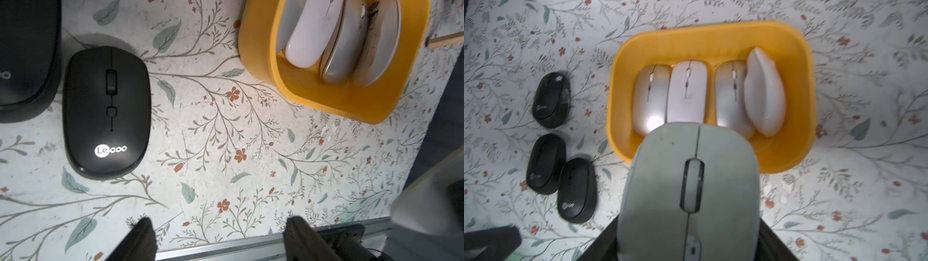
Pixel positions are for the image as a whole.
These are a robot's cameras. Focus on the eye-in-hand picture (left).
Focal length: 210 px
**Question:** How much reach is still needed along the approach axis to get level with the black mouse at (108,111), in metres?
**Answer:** 0.066 metres

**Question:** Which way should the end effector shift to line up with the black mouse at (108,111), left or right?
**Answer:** left

